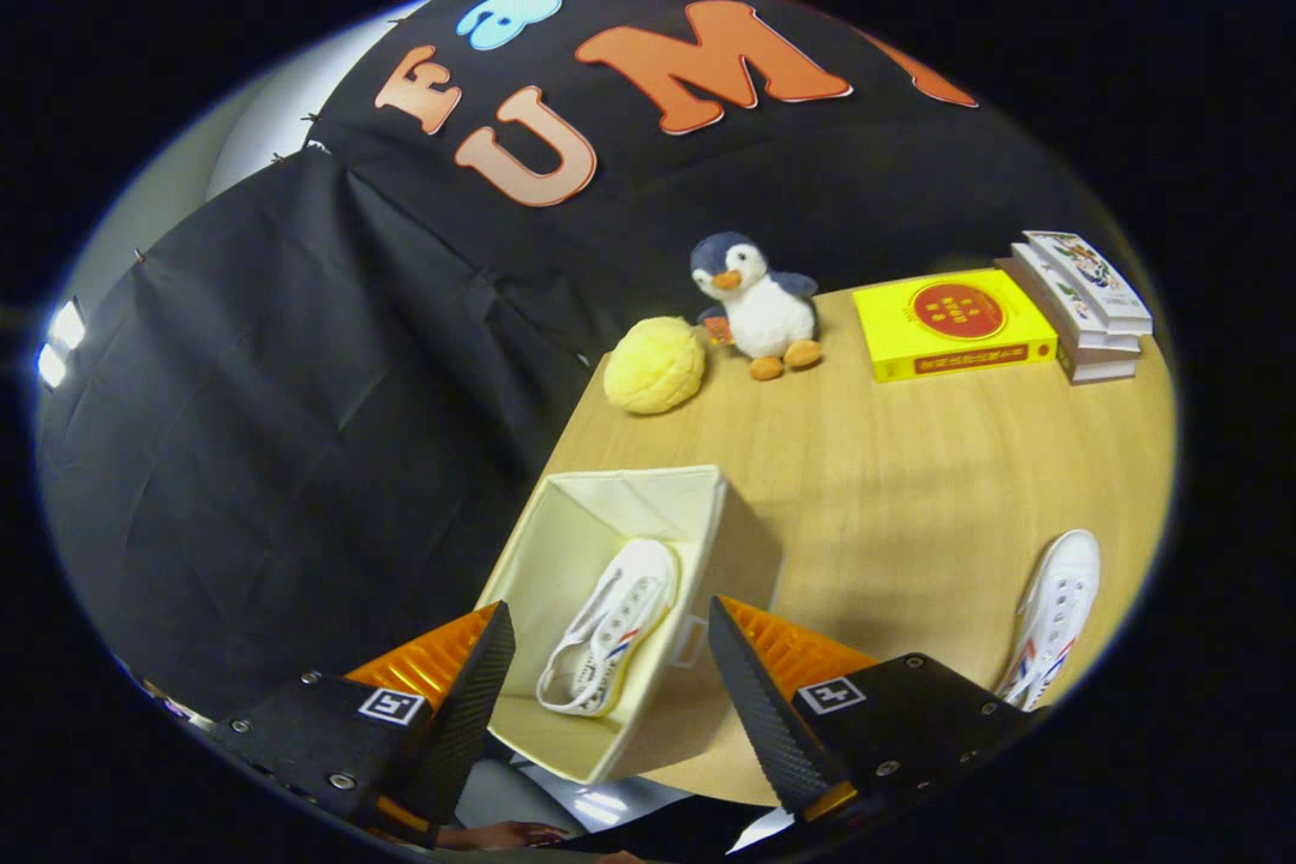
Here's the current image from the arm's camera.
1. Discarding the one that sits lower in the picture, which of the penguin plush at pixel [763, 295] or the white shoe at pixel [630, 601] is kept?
the penguin plush
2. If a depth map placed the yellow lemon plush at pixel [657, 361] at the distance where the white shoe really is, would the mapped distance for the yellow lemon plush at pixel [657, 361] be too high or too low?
too low
